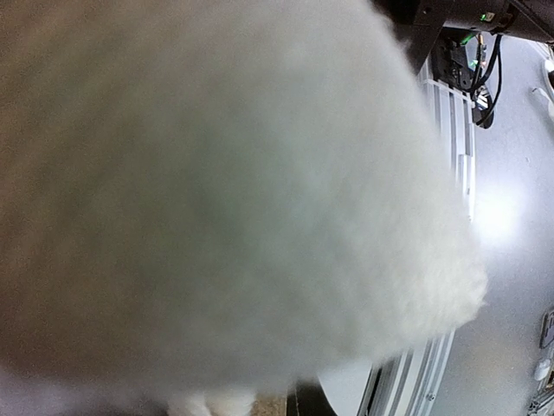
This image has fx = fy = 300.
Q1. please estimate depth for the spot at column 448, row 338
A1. 30.4 centimetres from the camera.

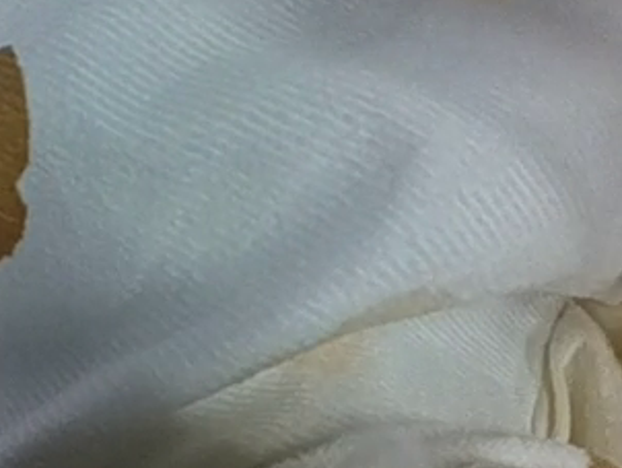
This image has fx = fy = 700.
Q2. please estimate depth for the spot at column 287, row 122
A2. 9.2 centimetres from the camera.

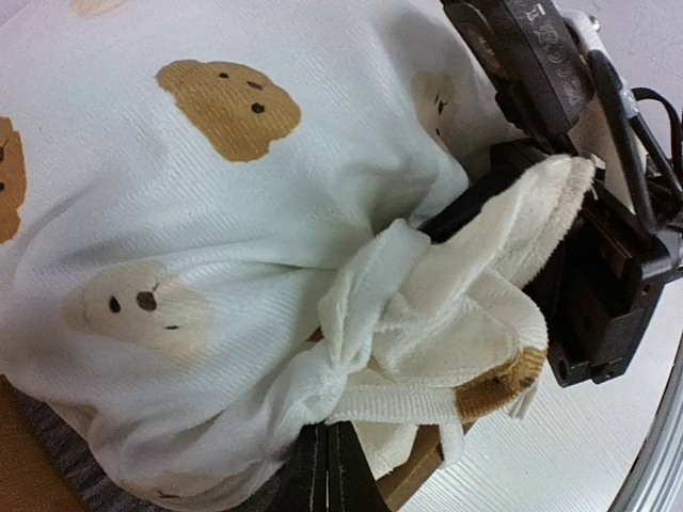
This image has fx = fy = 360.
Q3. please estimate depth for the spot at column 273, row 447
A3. 8.2 centimetres from the camera.

